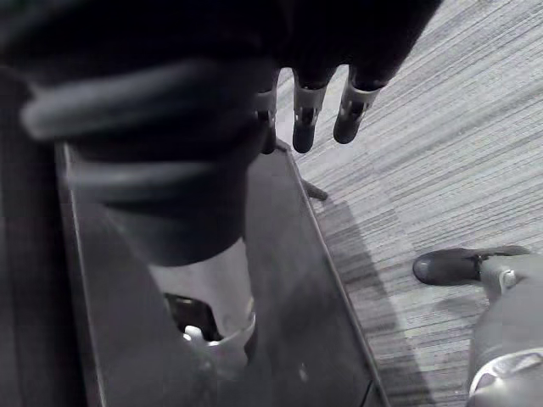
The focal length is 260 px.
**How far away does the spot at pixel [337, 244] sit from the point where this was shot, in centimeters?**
64.1 cm

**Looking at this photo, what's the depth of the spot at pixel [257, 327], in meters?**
0.232 m

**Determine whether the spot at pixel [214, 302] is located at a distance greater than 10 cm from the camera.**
no

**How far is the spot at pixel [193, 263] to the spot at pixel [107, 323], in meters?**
0.067 m

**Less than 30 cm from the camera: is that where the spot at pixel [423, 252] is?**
no

